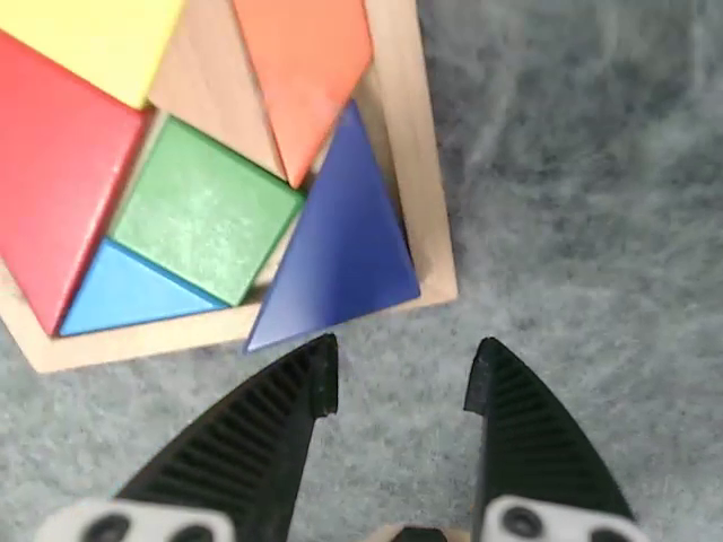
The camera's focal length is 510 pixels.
1. How far into the scene is the green square at column 205, row 208, counting from the camera?
125 mm
2. Compute the depth of the tan triangle at column 216, row 102 in camera coordinates.
116 mm
3. For this image, determine the depth of the red triangle at column 57, row 158.
120 mm
4. camera to the spot at column 556, row 322 longer than camera to the dark blue triangle at column 340, row 250?
Yes
5. How much distance separates the camera from the yellow triangle at column 103, row 34?
109 mm
6. Of the spot at column 270, row 465 and the light blue triangle at column 125, row 296, which one is farther from the camera?
The light blue triangle at column 125, row 296
7. The spot at column 272, row 32 is how far from the camera?
109 mm
8. Depth reading at the spot at column 170, row 224?
128 mm
